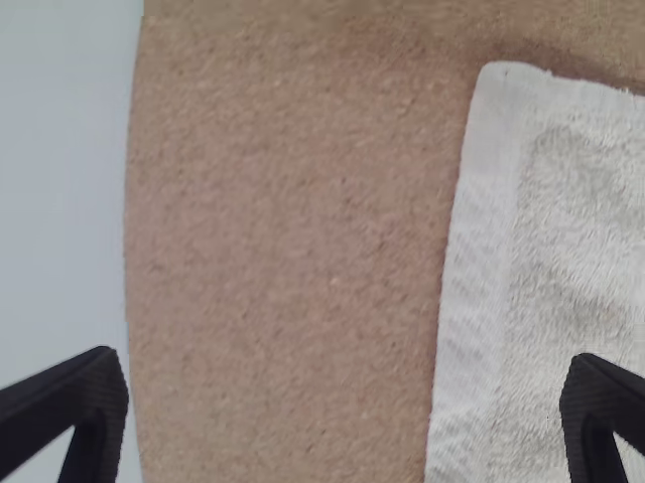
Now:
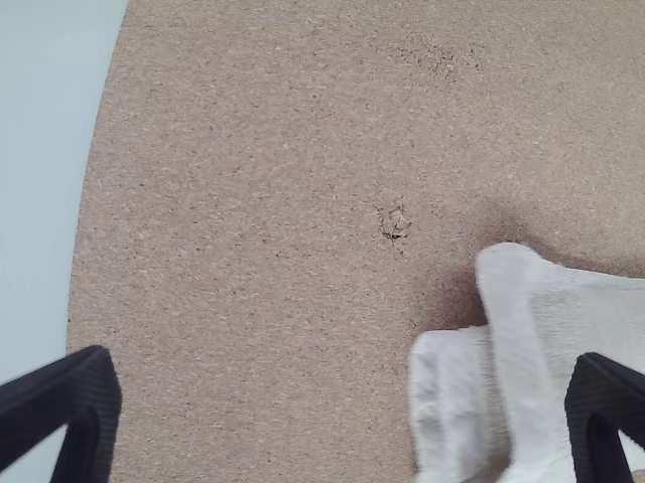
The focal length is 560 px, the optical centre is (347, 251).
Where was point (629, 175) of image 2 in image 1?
out of view
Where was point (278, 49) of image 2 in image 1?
[336, 281]
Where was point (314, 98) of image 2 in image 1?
[396, 343]
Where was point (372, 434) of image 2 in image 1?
out of view
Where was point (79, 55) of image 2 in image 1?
[87, 308]
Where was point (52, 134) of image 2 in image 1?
hidden
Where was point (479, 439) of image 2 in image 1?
out of view
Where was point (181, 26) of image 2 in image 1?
[199, 262]
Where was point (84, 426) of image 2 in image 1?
on the gripper
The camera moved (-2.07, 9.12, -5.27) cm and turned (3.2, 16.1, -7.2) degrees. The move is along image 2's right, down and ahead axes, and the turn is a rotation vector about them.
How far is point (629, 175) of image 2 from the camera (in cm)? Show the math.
Same point in image 1: out of view, so can't triangulate
Estimated depth ≈ 23.7 cm
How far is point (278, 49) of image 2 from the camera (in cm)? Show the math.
Same point in image 1: (336, 281)
Lens distortion: too large to triangulate
Estimated depth ≈ 20.0 cm
